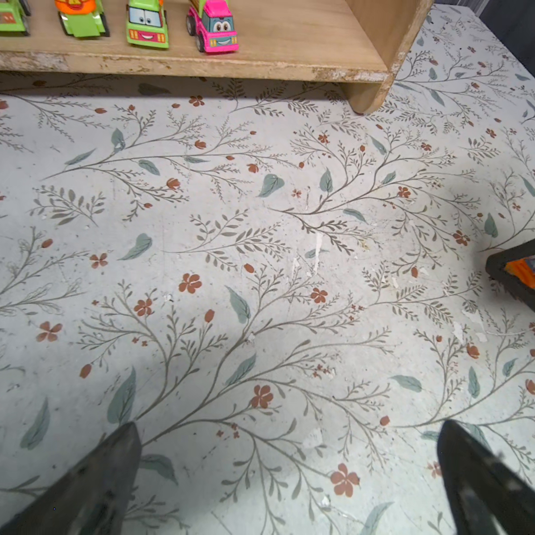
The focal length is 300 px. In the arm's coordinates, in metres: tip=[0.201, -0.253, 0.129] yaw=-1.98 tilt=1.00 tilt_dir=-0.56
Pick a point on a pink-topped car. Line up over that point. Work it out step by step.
Pink-topped car: at (209, 17)
Spot straight below the gripper: (245, 446)
Offset right in the picture ≈ -0.055 m
Offset up in the picture ≈ 0.273 m
Picture right, in the arm's axes = (cos(yaw), sin(yaw)) = (cos(-1.98), sin(-1.98)) = (-0.398, -0.917)
Picture up, in the arm's axes = (-sin(yaw), cos(yaw)) = (0.917, -0.398)
Move = offset right × picture right + offset up × picture up = -0.055 × (-0.398, -0.917) + 0.273 × (0.917, -0.398) = (0.272, -0.058) m
New position = tip + move = (0.201, -0.253) + (0.272, -0.058) = (0.473, -0.311) m
Distance to move = √(0.272² + (-0.058)²) = 0.278 m
Lined up before moving (within 0.02 m)? 0.278 ≥ 0.02, so no
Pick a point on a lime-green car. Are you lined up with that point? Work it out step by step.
Lime-green car: at (4, 21)
Spot straight below the gripper: (245, 446)
Offset right in the picture ≈ -0.185 m
Offset up in the picture ≈ 0.235 m
Picture right, in the arm's axes = (cos(yaw), sin(yaw)) = (cos(-1.98), sin(-1.98)) = (-0.398, -0.917)
Picture up, in the arm's axes = (-sin(yaw), cos(yaw)) = (0.917, -0.398)
Move = offset right × picture right + offset up × picture up = -0.185 × (-0.398, -0.917) + 0.235 × (0.917, -0.398) = (0.289, 0.076) m
New position = tip + move = (0.201, -0.253) + (0.289, 0.076) = (0.490, -0.177) m
Distance to move = √(0.289² + 0.076²) = 0.299 m
Lined up (within 0.02 m)? 0.299 ≥ 0.02, so no
